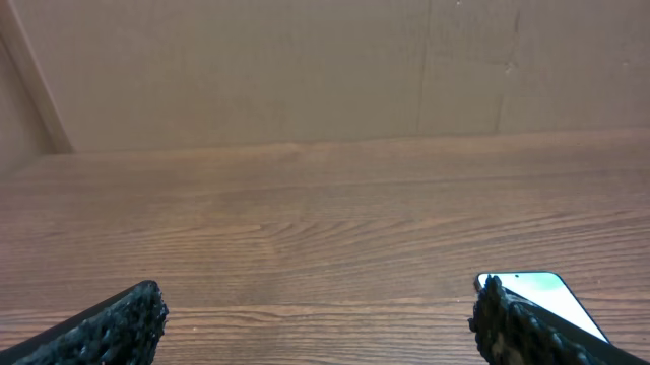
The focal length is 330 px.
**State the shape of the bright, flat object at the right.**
Rectangular with rounded corners

**What's the extra depth of the point at column 561, row 90 beyond the point at column 45, row 244?**
17.1cm

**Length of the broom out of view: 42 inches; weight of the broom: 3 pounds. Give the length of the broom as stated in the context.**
The broom is 42 inches long.

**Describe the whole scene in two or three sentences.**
A wooden surface with visible grain stretches back to a plain brown wall. Two dark, textured gripper fingers reach in from the lower left and lower right corners. A flat device with a bright, pale screen lies on the surface at the right, partly hidden by the right finger.

**What is the true 3D distance from the point at column 45, row 244 to the point at column 166, row 26?**
37.5cm

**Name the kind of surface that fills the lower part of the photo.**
It is a brown wooden surface with visible grain.

**I'm wondering how far the brown cardboard wall located at column 304, row 70 is from the point at column 452, row 119.**
28.4cm

